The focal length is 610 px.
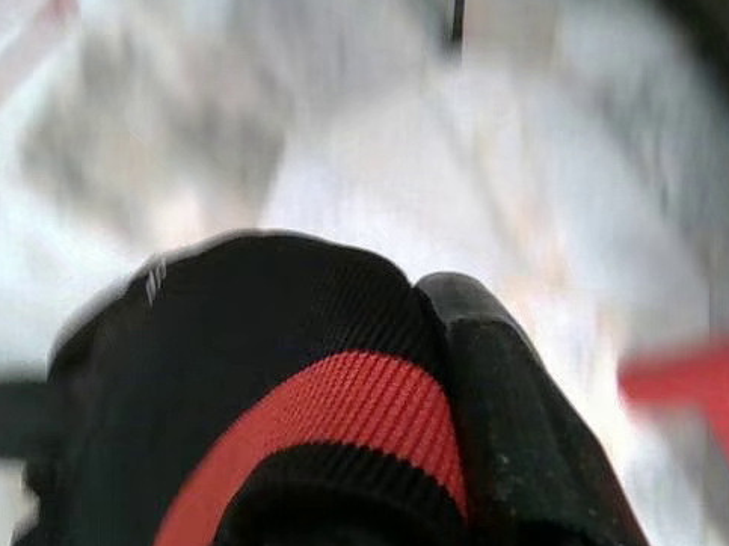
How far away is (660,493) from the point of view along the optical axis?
83.2 cm

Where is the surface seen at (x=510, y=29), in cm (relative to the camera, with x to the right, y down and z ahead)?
(23.5, -39.2, 101.7)

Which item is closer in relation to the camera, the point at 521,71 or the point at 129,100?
the point at 129,100

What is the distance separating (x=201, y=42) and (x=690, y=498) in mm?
924

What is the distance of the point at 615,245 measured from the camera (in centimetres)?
93.2

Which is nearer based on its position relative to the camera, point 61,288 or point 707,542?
point 61,288

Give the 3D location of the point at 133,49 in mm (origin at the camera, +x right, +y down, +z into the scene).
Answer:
(-324, -314, 851)

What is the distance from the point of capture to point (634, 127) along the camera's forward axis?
3.329 feet

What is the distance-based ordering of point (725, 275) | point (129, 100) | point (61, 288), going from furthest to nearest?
point (725, 275)
point (129, 100)
point (61, 288)

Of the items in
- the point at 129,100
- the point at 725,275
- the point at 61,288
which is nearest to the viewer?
the point at 61,288

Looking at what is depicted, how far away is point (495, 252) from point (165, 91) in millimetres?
512

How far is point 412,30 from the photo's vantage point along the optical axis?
0.973 metres

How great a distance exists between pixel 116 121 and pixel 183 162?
105 millimetres

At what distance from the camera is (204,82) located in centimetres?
85.9

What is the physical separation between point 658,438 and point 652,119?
0.507 meters

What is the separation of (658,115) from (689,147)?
7.0 centimetres

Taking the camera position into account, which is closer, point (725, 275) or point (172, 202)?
point (172, 202)

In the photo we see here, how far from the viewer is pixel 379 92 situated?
0.922m

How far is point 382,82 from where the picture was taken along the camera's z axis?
36.59 inches

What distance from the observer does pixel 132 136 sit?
804 mm

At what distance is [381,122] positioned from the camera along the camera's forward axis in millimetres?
905

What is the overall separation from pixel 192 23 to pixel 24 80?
246mm

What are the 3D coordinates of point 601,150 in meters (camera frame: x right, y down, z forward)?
(0.367, -0.190, 0.983)
